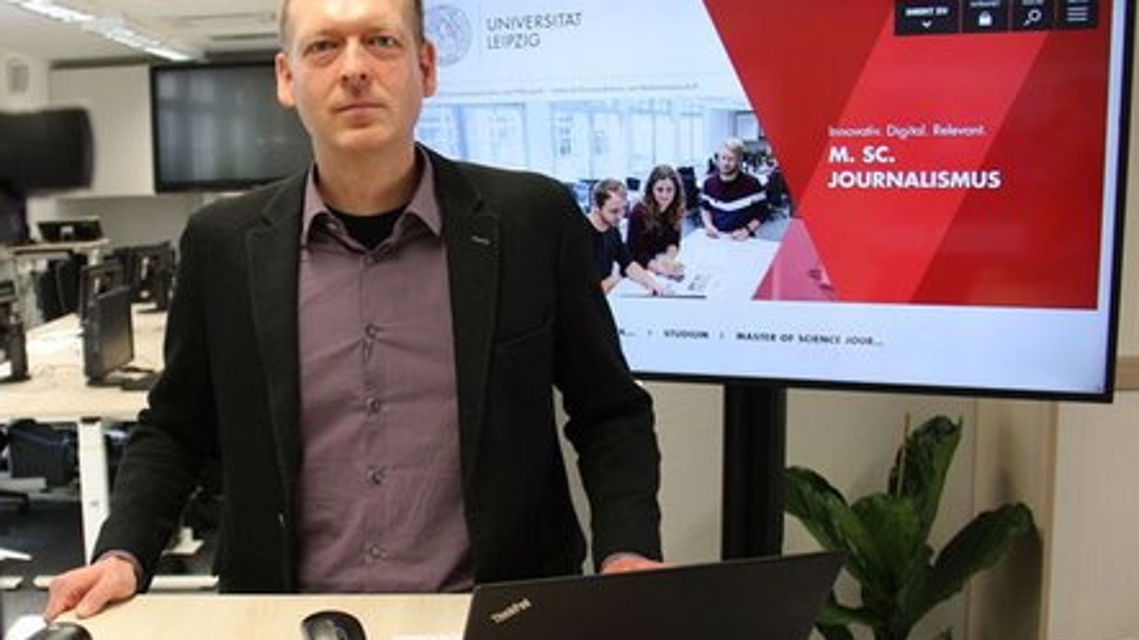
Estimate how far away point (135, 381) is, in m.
5.176
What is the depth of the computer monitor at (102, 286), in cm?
646.1
